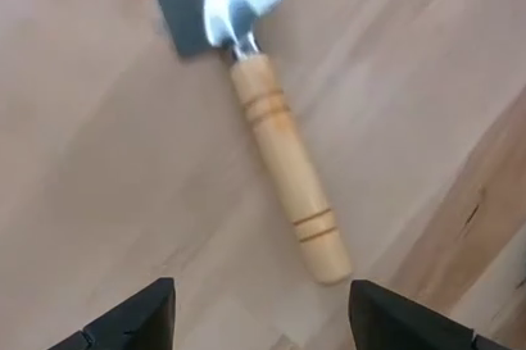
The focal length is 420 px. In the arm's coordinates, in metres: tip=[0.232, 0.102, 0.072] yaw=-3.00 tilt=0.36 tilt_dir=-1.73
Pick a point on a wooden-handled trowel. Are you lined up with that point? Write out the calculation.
Wooden-handled trowel: pixel (212, 23)
Spot straight below the gripper: (230, 276)
Offset right in the picture ≈ -0.009 m
Offset up in the picture ≈ 0.100 m
Picture right, in the arm's axes = (cos(yaw), sin(yaw)) = (cos(-3.00), sin(-3.00)) = (-0.990, -0.141)
Picture up, in the arm's axes = (-sin(yaw), cos(yaw)) = (0.141, -0.990)
Move = offset right × picture right + offset up × picture up = -0.009 × (-0.990, -0.141) + 0.100 × (0.141, -0.990) = (0.023, -0.098) m
New position = tip + move = (0.232, 0.102) + (0.023, -0.098) = (0.255, 0.004) m
Distance to move = √(0.023² + (-0.098)²) = 0.101 m
Lined up (within 0.02 m)? 0.101 ≥ 0.02, so no
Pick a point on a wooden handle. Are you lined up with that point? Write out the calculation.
Wooden handle: pixel (294, 176)
Spot straight below the gripper: (230, 276)
Offset right in the picture ≈ 0.022 m
Offset up in the picture ≈ 0.040 m
Picture right, in the arm's axes = (cos(yaw), sin(yaw)) = (cos(-3.00), sin(-3.00)) = (-0.990, -0.141)
Picture up, in the arm's axes = (-sin(yaw), cos(yaw)) = (0.141, -0.990)
Move = offset right × picture right + offset up × picture up = 0.022 × (-0.990, -0.141) + 0.040 × (0.141, -0.990) = (-0.016, -0.043) m
New position = tip + move = (0.232, 0.102) + (-0.016, -0.043) = (0.216, 0.059) m
Distance to move = √((-0.016)² + (-0.043)²) = 0.046 m
Lined up (within 0.02 m)? 0.046 ≥ 0.02, so no
